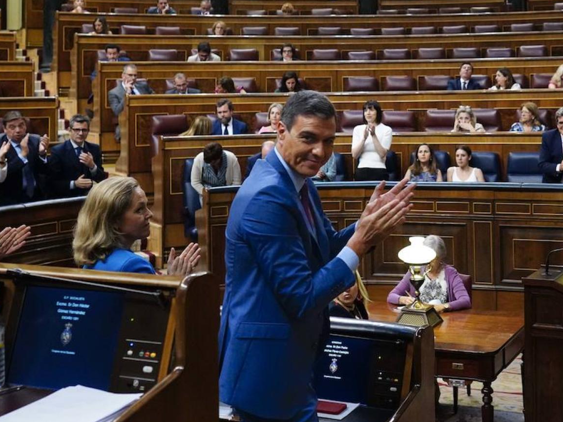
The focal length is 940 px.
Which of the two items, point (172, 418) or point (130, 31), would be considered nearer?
point (172, 418)

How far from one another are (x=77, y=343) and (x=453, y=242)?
4.23m

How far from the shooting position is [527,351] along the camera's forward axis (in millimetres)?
3727

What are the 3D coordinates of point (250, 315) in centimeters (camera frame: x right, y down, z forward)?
(-7, 22, 203)

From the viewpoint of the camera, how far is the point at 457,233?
232 inches

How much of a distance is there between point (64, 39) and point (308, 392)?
909cm

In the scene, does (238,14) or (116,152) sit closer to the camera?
(116,152)

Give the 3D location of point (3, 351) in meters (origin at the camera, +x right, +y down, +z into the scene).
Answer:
(-0.58, 0.29, 1.94)

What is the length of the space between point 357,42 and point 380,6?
3.89 m

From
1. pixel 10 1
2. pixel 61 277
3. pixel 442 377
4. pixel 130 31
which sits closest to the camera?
pixel 61 277

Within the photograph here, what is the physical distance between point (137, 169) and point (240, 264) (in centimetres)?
578

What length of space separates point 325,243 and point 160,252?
4776 mm

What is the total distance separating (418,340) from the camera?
8.69 ft

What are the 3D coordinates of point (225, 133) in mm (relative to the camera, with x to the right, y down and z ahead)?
(-432, -602, 7315)

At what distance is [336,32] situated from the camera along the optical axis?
1131 centimetres

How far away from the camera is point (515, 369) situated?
5213 mm

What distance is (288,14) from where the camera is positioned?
39.0 ft

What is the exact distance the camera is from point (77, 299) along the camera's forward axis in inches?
77.4

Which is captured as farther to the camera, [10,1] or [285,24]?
[10,1]

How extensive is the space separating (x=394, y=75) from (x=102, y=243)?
24.4 ft

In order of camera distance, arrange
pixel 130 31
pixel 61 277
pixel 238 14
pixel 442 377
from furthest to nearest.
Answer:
1. pixel 238 14
2. pixel 130 31
3. pixel 442 377
4. pixel 61 277

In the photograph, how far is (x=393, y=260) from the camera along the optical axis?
5.91 m

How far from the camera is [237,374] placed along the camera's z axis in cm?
201
